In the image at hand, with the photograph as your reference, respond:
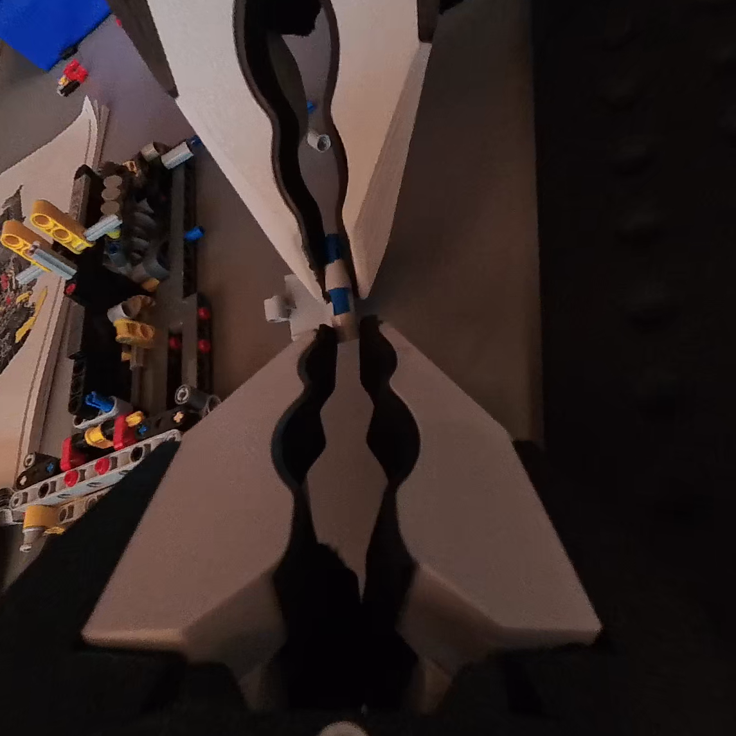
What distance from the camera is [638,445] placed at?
0.11 metres

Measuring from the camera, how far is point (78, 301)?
203 mm

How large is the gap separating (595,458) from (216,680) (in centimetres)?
9.1

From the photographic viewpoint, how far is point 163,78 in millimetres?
129

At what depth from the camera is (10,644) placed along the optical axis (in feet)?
0.20

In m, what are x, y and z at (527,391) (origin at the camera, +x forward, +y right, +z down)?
(0.148, 0.045, 0.008)

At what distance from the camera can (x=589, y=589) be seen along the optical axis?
0.07m

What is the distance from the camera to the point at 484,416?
10.3cm

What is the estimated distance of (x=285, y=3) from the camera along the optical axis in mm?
144

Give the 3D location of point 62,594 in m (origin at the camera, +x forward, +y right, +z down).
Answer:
(0.066, -0.041, 0.031)

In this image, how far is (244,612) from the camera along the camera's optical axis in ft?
0.21

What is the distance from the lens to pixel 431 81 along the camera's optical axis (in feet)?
0.70

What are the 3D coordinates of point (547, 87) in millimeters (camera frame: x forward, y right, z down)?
(166, 55, -85)
